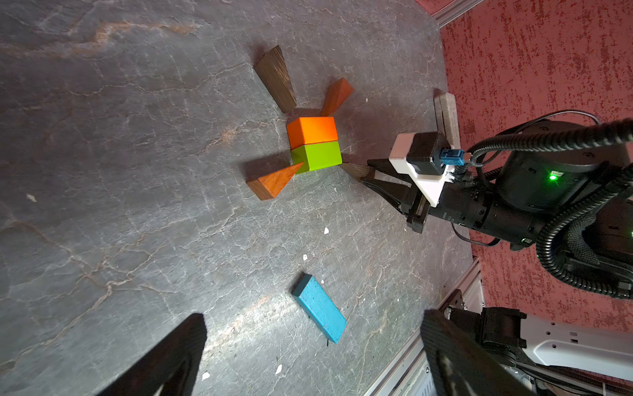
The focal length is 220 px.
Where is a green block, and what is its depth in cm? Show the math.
Position in the image: (319, 155)
Edge pixels: (293, 161), (340, 151)
Size in the image = sqrt((340 - 293)**2 + (161 - 151)**2) = 48 px
True size ~ 6.5 cm
Distance from the camera = focal length * true size / size in the image = 220 * 6.5 / 48 = 29.8 cm
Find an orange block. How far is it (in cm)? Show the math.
Position in the image: (308, 129)
Edge pixels: (288, 135), (335, 125)
Size in the image = sqrt((335 - 288)**2 + (135 - 125)**2) = 48 px
True size ~ 6.4 cm
Distance from the camera = focal length * true size / size in the image = 220 * 6.4 / 48 = 29.3 cm
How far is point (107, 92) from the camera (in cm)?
17.4
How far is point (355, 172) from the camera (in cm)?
33.2
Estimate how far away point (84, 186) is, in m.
0.16
